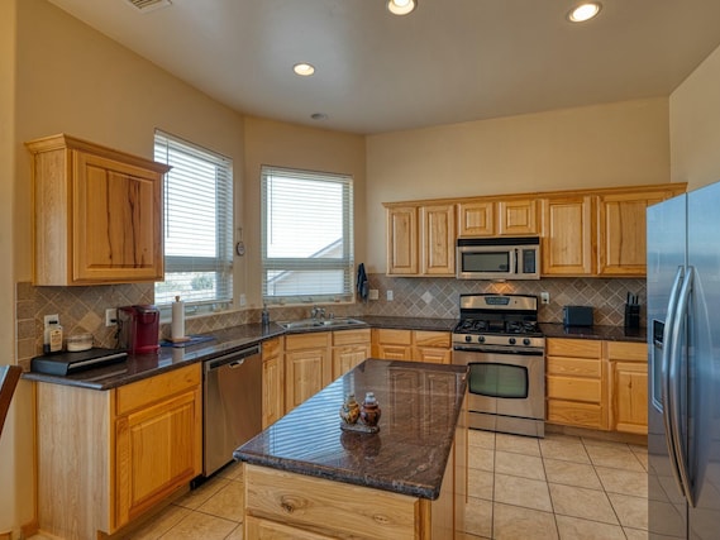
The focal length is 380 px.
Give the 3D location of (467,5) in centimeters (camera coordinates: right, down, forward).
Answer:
(65, -158, 224)

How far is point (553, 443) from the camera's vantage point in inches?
126

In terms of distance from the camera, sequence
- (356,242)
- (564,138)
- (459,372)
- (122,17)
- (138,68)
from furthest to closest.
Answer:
1. (356,242)
2. (564,138)
3. (138,68)
4. (122,17)
5. (459,372)

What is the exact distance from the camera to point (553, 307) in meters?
3.78

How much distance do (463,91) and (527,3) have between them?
116 cm

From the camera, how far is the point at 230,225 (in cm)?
378

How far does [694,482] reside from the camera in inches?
50.7

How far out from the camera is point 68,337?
235 cm

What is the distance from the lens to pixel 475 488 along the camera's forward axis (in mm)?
2567

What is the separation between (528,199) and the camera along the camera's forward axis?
357cm

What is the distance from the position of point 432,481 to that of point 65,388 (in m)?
2.08

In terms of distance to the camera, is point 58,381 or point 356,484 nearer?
point 356,484

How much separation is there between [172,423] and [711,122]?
430cm

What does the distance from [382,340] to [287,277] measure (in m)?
1.24

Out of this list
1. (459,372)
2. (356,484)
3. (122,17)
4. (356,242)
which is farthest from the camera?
(356,242)

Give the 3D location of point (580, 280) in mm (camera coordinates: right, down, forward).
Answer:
(2188, 100, 3683)

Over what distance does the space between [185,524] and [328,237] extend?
2886 millimetres

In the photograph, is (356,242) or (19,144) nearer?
(19,144)

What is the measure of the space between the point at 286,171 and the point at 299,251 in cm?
87

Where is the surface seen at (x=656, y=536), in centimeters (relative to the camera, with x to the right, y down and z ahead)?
(134, 121, 166)

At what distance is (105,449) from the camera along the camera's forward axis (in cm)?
198

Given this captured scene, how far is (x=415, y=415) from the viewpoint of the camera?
144cm

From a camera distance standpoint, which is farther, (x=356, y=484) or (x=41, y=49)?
(x=41, y=49)
